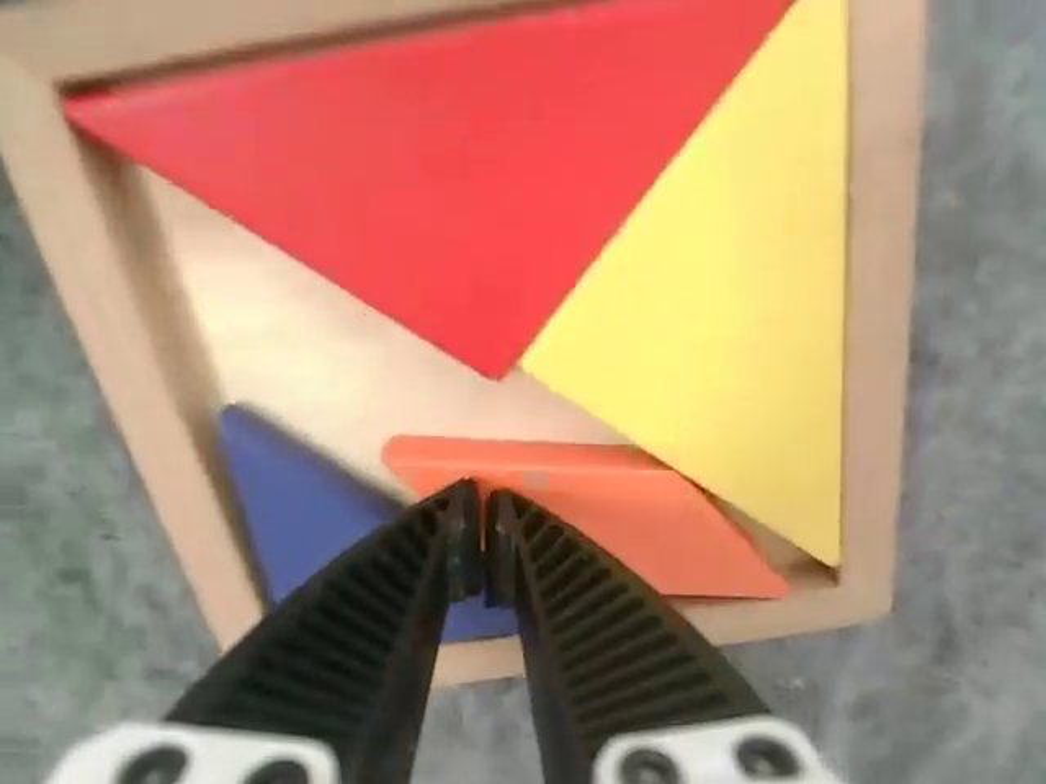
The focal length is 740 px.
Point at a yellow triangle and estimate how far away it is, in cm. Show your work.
Location: (719, 329)
Opposite edges: (582, 277), (844, 282)
Span in pixels = sqrt((844 - 582)^2 + (282 - 277)^2) = 262 px
True span ≈ 3.9 cm
Depth = focal length * true span / span in pixels = 740 * 3.9 / 262 = 11.0 cm
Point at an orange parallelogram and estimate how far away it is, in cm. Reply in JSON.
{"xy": [636, 508], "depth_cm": 12.8}
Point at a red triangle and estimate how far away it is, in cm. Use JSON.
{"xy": [442, 182], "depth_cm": 10.3}
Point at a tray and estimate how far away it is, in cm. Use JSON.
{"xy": [883, 245], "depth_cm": 10.8}
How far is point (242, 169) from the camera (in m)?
0.10
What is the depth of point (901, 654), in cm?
15.4
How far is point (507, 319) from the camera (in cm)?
11.1
